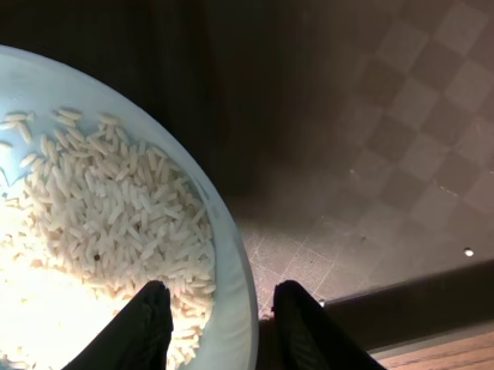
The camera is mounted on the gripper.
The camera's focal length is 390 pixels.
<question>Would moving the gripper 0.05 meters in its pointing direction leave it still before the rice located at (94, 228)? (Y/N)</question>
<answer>N.</answer>
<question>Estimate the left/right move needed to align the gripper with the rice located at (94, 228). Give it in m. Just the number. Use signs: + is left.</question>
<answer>0.036</answer>
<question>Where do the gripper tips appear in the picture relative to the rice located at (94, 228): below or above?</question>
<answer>Below.</answer>
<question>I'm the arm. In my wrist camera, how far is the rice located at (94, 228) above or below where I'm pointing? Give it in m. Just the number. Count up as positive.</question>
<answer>0.004</answer>
